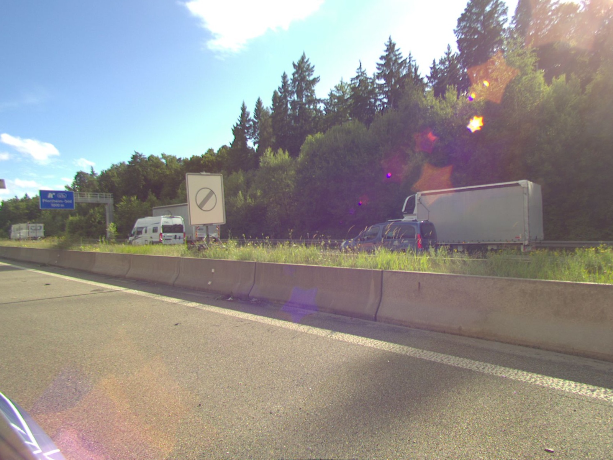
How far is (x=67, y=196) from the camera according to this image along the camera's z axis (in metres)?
65.5

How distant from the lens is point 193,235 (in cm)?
2805

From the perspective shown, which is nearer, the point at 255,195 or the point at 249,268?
the point at 249,268

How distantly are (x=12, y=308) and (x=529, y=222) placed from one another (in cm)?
1680

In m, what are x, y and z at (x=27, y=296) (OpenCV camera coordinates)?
(-7.18, 1.65, 10.19)

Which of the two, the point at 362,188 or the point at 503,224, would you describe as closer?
the point at 503,224

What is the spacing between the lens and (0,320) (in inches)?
281

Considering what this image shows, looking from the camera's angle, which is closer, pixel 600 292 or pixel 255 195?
pixel 600 292

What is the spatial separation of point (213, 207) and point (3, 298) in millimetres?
5724

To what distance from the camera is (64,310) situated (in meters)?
8.00

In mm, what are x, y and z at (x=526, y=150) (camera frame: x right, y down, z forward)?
(13660, -4778, 23043)

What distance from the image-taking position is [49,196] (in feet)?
209

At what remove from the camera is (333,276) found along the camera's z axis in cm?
735

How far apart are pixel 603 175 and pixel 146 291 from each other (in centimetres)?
2405

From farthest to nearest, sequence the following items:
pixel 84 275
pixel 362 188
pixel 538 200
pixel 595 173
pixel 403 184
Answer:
pixel 362 188, pixel 403 184, pixel 595 173, pixel 84 275, pixel 538 200

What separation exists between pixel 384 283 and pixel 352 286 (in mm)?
676

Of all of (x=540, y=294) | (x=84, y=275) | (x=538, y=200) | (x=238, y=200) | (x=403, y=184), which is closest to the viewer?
(x=540, y=294)

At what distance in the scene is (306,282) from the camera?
7.80m

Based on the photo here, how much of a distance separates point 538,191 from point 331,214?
26.5 metres

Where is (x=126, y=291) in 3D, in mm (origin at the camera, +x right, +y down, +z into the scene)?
(-4894, 1613, 10646)

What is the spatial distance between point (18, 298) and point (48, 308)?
7.60 ft

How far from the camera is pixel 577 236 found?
1398cm

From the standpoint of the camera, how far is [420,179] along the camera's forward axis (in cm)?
2878
